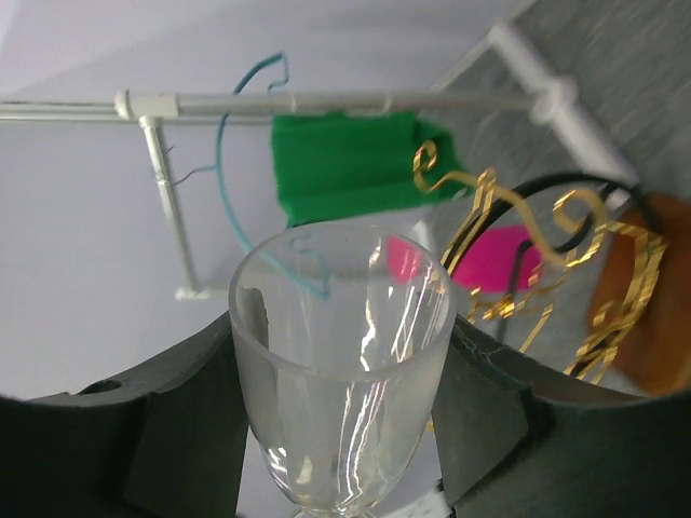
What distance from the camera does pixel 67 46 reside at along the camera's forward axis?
0.643 m

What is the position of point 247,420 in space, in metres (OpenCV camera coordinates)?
(-0.027, 0.044, 0.116)

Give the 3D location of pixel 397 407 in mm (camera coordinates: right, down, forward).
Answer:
(12, 32, 92)

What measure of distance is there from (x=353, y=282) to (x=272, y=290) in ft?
0.085

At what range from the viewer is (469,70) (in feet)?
2.571

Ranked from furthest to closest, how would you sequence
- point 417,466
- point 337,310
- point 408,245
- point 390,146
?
point 417,466 > point 390,146 > point 337,310 > point 408,245

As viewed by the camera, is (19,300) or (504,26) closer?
(504,26)

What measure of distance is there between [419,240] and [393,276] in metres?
0.931

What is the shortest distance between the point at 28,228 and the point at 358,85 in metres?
0.697

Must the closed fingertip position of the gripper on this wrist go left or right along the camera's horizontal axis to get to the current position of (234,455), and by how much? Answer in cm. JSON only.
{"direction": "left", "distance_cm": 2.6}

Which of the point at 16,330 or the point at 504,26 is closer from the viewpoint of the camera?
the point at 504,26

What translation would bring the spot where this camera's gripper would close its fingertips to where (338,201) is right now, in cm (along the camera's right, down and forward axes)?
(-0.7, -9.4, 40.2)

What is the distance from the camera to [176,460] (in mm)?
70

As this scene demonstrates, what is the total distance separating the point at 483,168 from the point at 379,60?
0.276 metres

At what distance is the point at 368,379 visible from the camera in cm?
8.2

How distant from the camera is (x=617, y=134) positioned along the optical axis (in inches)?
19.70

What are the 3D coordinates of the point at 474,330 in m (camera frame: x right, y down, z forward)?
(0.033, 0.018, 0.108)

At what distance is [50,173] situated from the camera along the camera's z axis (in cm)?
80.3

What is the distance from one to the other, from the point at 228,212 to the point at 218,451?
0.852 meters

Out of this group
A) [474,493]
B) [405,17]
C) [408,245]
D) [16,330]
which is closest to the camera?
[474,493]

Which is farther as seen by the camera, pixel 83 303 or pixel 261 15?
pixel 83 303

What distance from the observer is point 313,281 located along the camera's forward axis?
0.129 m

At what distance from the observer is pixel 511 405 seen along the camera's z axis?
0.215ft

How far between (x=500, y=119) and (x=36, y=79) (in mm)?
785

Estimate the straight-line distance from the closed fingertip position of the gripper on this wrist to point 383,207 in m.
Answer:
0.438

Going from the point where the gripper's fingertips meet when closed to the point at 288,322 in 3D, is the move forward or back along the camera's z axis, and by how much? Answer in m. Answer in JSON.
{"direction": "back", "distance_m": 0.018}

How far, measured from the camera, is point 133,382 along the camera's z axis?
0.076 meters
